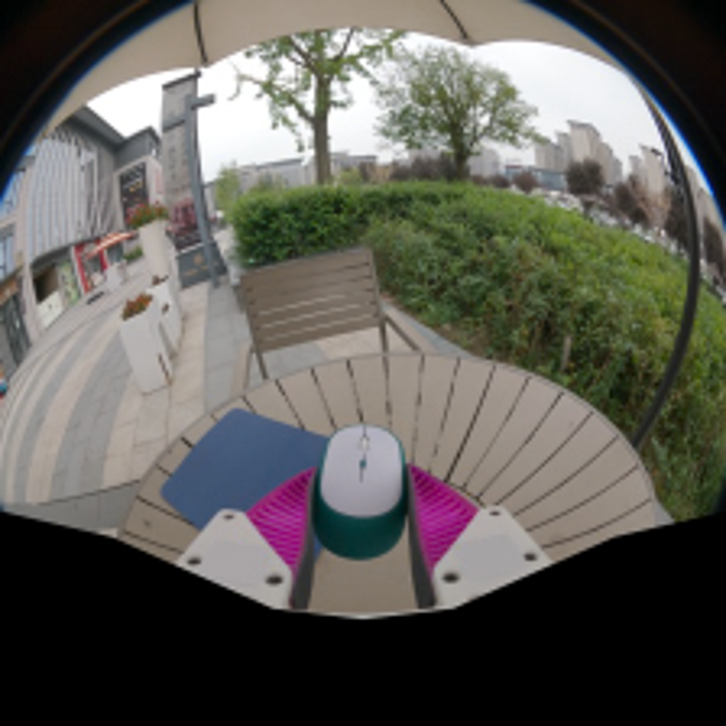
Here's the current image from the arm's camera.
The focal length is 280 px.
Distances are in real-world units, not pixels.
### how far pixel (x=536, y=422) from pixel (x=445, y=293)
1.938 m

### Now find how far pixel (x=147, y=500) is from pixel (x=267, y=465).
0.216 m

### If I'm looking through this camera, how far away is pixel (x=147, y=500)?
0.287 m

